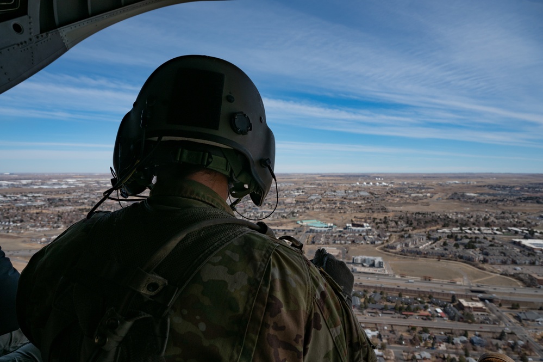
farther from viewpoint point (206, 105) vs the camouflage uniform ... point (206, 105)
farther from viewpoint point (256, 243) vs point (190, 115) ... point (190, 115)
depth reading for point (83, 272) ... 56.3 cm
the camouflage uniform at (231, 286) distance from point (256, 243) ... 7.4 cm
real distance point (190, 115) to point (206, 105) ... 3.9 cm
